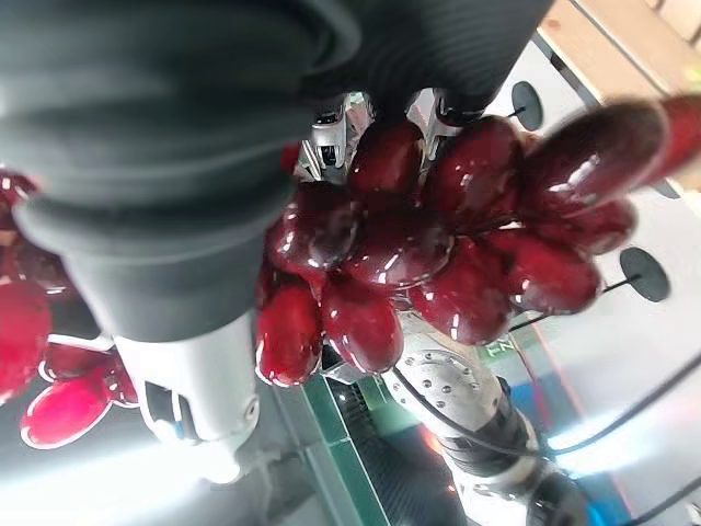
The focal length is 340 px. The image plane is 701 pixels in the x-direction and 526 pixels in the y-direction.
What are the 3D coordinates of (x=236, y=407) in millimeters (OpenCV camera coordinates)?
(-22, 29, 79)

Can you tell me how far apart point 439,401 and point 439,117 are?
0.669 feet

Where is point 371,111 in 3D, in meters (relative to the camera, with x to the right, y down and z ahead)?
(0.011, -0.049, 0.100)

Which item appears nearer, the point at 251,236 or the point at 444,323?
the point at 251,236

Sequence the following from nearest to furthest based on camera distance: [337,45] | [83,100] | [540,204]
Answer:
[83,100] < [337,45] < [540,204]

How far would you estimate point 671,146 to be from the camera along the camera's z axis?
7.8 centimetres

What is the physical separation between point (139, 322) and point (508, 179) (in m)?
0.09

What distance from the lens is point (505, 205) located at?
0.09 meters

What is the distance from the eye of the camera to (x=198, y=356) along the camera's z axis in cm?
6.8

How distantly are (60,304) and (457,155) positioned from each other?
0.12 m

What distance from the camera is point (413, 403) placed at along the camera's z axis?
24.8 cm

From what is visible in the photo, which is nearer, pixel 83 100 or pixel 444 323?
pixel 83 100

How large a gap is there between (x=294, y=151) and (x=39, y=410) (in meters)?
0.15

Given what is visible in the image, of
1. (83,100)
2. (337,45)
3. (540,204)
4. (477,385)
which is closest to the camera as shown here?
(83,100)

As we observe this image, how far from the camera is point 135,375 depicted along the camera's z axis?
7.2cm

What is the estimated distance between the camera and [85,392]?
0.14 m

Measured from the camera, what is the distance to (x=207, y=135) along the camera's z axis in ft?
0.15

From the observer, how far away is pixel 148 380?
70 mm

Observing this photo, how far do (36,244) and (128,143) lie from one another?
0.09 meters

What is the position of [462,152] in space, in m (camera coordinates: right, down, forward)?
(0.034, -0.033, 0.090)

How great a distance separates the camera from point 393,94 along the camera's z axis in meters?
0.09

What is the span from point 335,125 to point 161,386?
95 mm

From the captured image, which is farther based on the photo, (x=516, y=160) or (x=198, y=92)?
(x=516, y=160)
